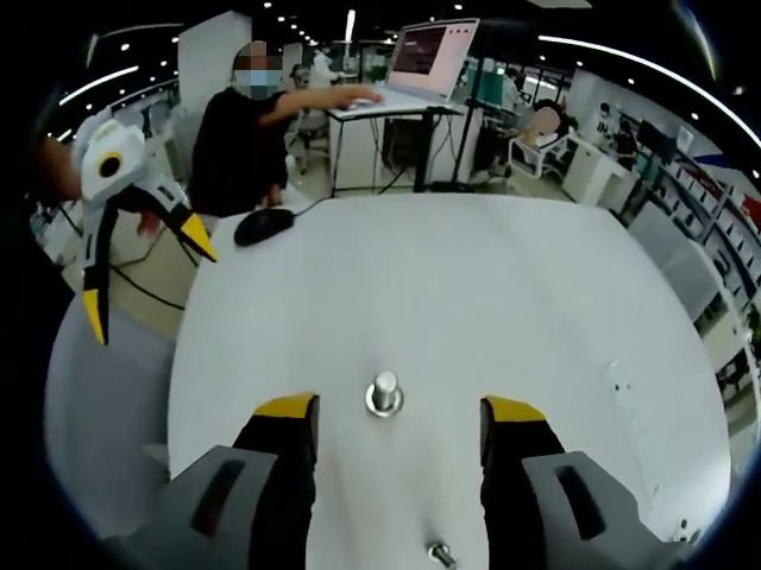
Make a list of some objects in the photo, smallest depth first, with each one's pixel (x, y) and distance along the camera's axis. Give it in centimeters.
- silver metal bolt: [384, 396], 19.3 cm
- metal washer: [398, 397], 23.2 cm
- white desk: [402, 311], 30.2 cm
- black computer mouse: [259, 226], 35.8 cm
- white desk: [356, 137], 138.9 cm
- gray chair: [534, 162], 156.8 cm
- gray chair: [312, 125], 203.0 cm

